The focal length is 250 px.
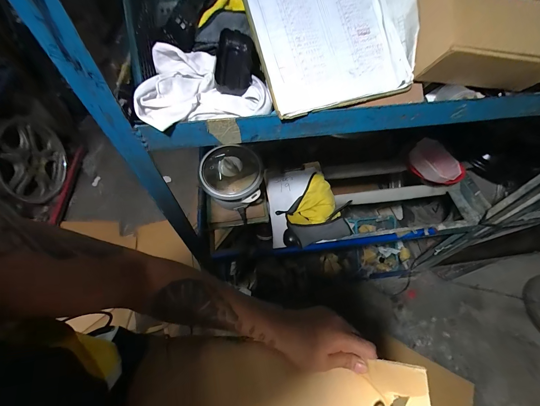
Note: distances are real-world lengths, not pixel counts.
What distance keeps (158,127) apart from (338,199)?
28.75 inches

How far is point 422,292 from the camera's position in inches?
59.45

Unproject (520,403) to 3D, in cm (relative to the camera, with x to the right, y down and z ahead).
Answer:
(122.2, 97.7, 123.6)

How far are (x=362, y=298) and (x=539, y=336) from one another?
0.917 m

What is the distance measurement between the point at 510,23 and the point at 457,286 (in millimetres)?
1584

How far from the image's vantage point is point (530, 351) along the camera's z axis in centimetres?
134.2

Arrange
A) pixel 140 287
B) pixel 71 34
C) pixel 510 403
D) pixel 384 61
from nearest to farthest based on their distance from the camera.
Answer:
pixel 71 34 → pixel 140 287 → pixel 384 61 → pixel 510 403

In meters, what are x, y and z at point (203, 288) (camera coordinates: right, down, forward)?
(-0.094, 0.122, 0.362)

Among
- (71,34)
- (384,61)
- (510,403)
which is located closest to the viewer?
(71,34)

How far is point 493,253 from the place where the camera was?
1.452 metres

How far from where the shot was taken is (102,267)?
0.296 metres

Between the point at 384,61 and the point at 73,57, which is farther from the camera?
the point at 384,61

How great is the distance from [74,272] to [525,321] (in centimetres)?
205.0

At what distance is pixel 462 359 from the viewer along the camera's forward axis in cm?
130.0

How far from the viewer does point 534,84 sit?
0.410m

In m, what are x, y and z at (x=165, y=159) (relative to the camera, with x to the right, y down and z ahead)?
(-0.610, -0.252, 1.481)

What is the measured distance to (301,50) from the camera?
14.62 inches

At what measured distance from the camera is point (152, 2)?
0.454 meters

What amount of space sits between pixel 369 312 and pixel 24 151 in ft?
7.740

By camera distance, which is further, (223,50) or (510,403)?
(510,403)

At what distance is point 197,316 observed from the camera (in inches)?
14.16

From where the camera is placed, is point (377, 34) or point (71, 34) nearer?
point (71, 34)

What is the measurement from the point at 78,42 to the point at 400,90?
42.3 centimetres
